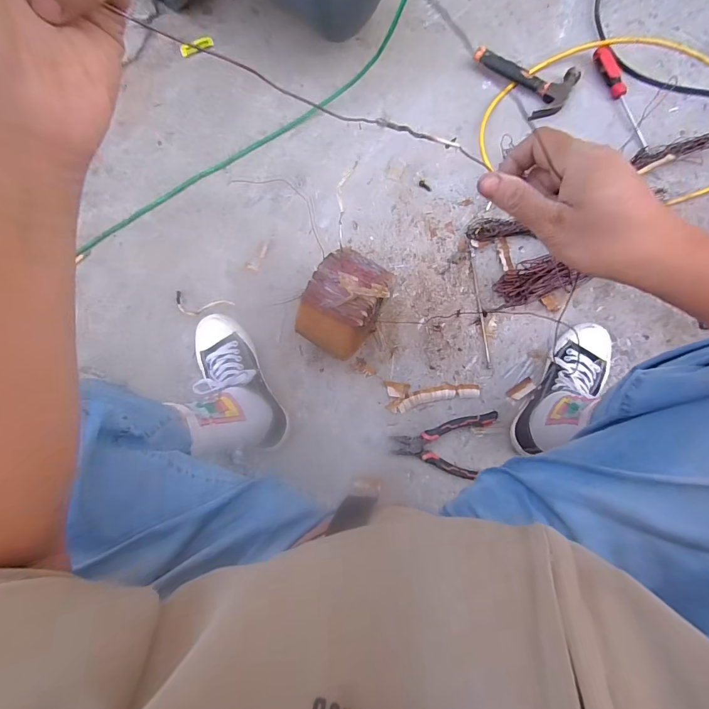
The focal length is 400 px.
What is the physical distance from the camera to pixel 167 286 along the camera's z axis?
75.8 cm

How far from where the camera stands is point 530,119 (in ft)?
2.419

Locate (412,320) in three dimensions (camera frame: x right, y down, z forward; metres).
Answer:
(0.107, -0.063, 0.732)

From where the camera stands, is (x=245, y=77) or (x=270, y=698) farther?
(x=245, y=77)

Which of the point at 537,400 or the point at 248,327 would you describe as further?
the point at 248,327

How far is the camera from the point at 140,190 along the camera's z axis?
0.794 m

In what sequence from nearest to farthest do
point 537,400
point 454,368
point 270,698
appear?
point 270,698, point 537,400, point 454,368

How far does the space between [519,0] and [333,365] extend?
82.5cm

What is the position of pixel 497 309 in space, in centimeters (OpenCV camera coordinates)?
(25.9, -8.2, 71.3)

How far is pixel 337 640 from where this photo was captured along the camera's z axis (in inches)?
7.80

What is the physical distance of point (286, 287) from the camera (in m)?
0.747

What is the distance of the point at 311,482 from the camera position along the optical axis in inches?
26.64

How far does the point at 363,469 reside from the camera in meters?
0.689

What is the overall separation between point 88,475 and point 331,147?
2.261 ft

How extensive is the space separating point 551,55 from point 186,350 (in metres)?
0.906

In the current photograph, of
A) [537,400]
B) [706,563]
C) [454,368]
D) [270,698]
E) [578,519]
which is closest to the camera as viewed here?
[270,698]

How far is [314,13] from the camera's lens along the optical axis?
65.2 cm

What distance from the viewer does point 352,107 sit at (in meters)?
0.793

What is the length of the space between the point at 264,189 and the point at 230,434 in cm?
46.9

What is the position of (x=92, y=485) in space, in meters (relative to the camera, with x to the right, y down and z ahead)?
(-0.210, 0.104, 0.338)

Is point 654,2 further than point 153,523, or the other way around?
point 654,2

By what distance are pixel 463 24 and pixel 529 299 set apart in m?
0.592

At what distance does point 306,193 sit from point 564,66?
0.565 meters
